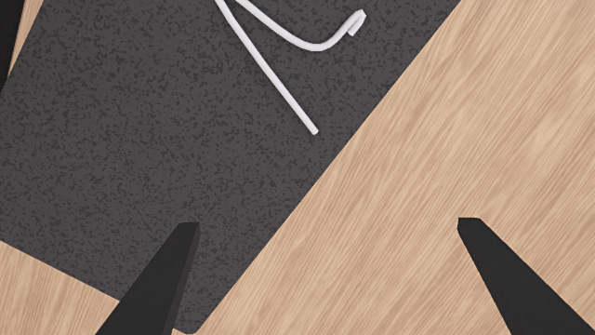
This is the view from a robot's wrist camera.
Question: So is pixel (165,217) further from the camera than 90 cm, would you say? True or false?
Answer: false

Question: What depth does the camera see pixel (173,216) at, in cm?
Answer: 53.0 cm

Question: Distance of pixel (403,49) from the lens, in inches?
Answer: 17.9 in

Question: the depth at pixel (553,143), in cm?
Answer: 49.3 cm

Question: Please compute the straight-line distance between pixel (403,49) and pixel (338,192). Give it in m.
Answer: 0.151 m

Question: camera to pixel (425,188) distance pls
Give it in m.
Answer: 0.515 m

